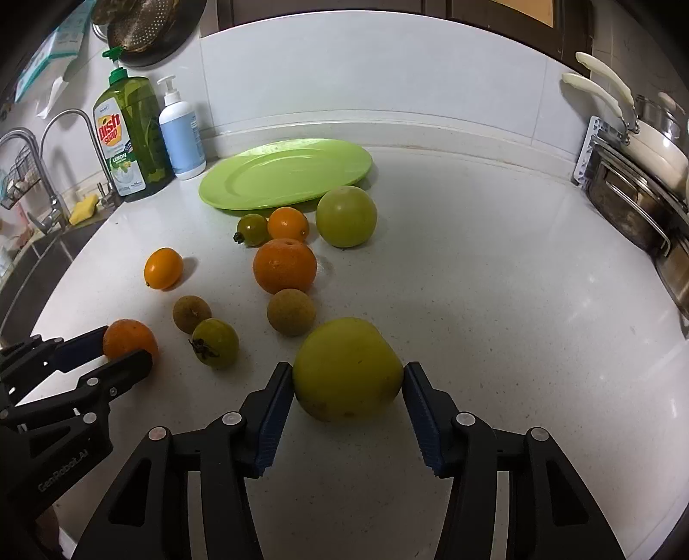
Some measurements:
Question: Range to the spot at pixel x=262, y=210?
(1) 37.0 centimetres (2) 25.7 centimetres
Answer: 2

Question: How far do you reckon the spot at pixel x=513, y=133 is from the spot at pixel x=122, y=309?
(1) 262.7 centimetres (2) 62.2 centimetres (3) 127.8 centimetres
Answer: 2

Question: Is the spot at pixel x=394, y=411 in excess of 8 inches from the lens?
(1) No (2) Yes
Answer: 1

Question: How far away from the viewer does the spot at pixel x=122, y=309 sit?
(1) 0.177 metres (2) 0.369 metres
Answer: 1

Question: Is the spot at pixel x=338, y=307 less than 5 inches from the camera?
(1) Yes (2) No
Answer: 2

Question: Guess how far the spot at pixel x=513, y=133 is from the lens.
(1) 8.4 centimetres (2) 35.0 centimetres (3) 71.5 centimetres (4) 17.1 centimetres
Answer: 2

